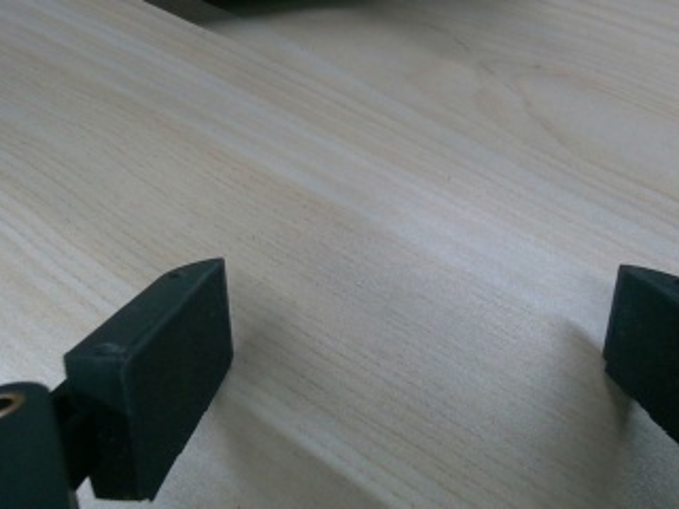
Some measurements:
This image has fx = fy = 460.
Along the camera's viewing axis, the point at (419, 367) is 4.8 in out.
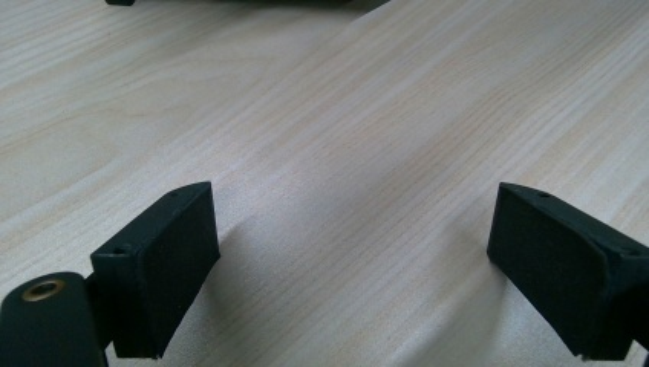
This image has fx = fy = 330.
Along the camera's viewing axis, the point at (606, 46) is 7.6 in out.
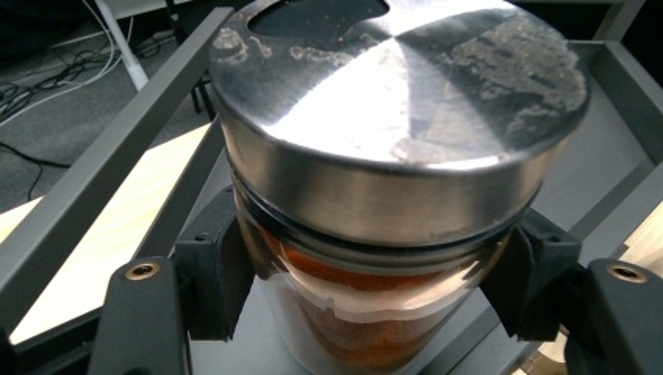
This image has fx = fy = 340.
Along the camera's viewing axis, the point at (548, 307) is 2.9 in out.
